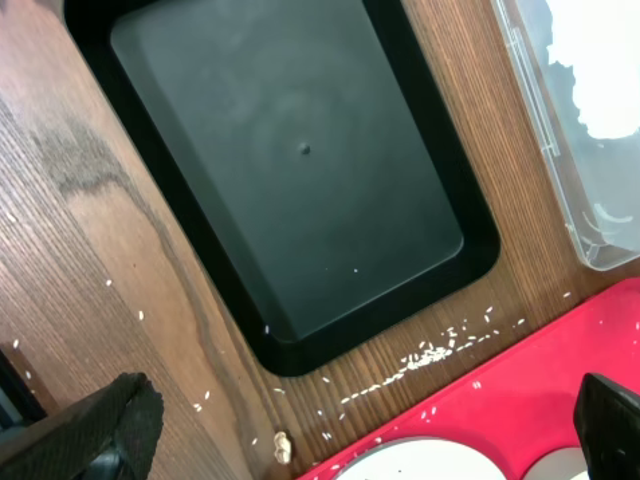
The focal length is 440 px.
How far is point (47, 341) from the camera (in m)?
0.293
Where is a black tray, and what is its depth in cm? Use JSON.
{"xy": [274, 93], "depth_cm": 30.2}
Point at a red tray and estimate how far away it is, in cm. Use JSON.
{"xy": [503, 410], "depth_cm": 37.3}
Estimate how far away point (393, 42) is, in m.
0.313
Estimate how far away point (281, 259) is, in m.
0.318
